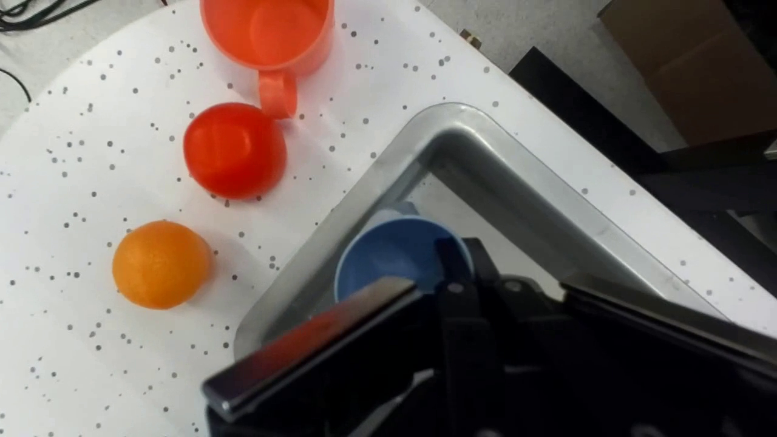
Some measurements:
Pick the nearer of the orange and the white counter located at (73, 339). orange
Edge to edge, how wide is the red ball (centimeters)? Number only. 4.5
